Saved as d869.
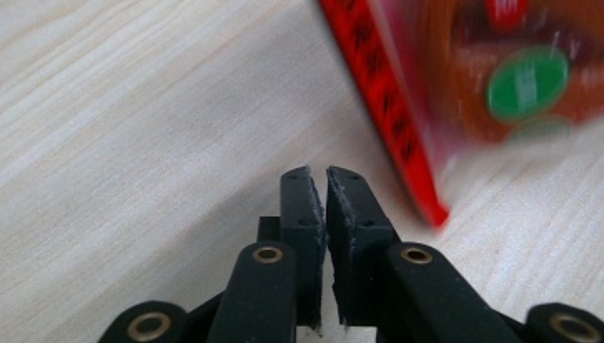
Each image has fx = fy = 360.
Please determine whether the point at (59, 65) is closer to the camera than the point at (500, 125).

no

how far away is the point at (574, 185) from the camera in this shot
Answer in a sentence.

Its depth is about 5.7 inches.

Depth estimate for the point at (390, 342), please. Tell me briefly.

2.8 inches from the camera.

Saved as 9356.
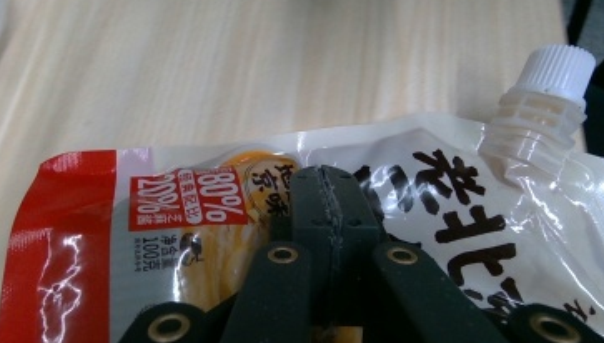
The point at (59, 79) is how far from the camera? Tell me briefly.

4.9 inches or so.

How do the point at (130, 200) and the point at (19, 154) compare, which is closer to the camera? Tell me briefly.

Going with the point at (130, 200).

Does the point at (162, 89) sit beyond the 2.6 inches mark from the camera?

yes

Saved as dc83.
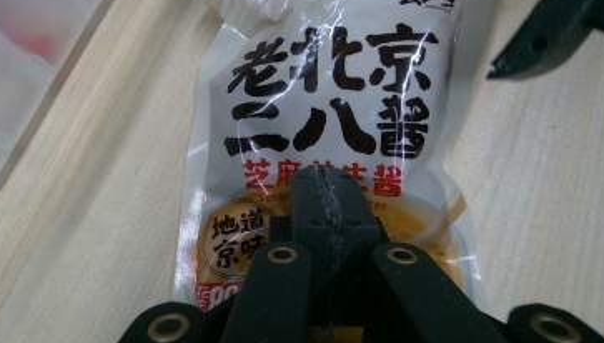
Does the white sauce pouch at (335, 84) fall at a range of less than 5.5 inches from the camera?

yes

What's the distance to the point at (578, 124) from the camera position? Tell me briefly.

About 5.1 inches from the camera.

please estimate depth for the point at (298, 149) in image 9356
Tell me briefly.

Maybe 4.8 inches.

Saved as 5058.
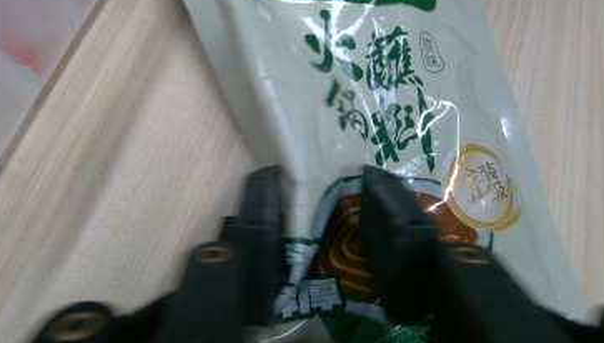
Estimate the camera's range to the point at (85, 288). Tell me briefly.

Close to 3.9 inches.

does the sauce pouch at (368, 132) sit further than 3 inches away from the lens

yes

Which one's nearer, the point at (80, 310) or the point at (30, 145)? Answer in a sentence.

Pretty sure it's the point at (80, 310).

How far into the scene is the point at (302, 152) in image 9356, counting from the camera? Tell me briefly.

Depth: 4.7 inches.

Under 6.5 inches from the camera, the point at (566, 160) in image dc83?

yes

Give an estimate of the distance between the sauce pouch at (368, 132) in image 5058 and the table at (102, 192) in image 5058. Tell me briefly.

Approximately 3.3 inches.

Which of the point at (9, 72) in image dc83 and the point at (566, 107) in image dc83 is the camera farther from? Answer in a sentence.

It would be the point at (566, 107) in image dc83.

